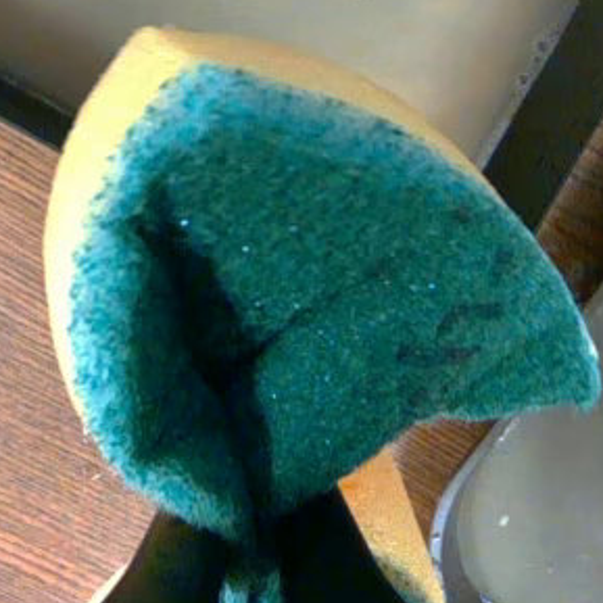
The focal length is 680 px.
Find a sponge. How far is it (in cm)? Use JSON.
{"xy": [307, 295], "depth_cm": 7.2}
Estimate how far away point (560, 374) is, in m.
0.08
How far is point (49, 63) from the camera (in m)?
0.19
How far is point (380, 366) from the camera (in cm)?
7.2
